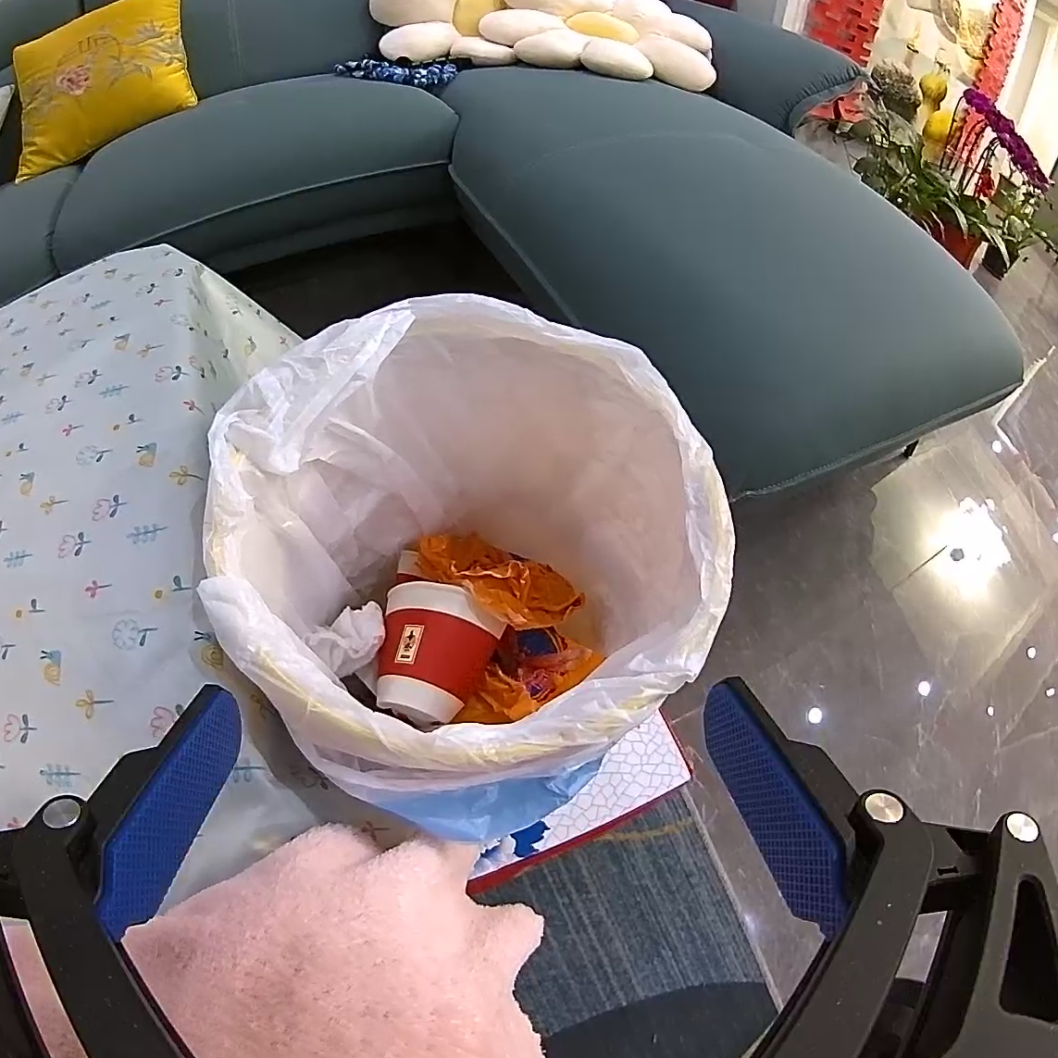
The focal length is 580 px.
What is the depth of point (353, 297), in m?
1.07
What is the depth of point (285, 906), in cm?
14.4
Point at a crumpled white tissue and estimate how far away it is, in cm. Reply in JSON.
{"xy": [345, 631], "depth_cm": 36.7}
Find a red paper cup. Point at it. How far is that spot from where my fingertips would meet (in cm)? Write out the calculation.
Where the fingertips would meet: pixel (479, 690), depth: about 12.9 cm
Red paper cup: pixel (430, 643), depth: about 36.2 cm
Forward = object depth - fingertip depth = 36.2 - 12.9 = 23.3 cm
Right of the fingertips: about -2.9 cm
Down from the fingertips: about 3.5 cm
Total distance = sqrt(forward^2 + right^2 + down^2) = sqrt(23.3^2 + (-2.9)^2 + 3.5^2) = 23.7 cm
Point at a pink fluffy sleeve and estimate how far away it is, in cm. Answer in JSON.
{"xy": [333, 954], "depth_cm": 13.1}
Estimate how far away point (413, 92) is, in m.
0.80
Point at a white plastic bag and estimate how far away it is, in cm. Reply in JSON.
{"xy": [323, 445], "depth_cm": 30.6}
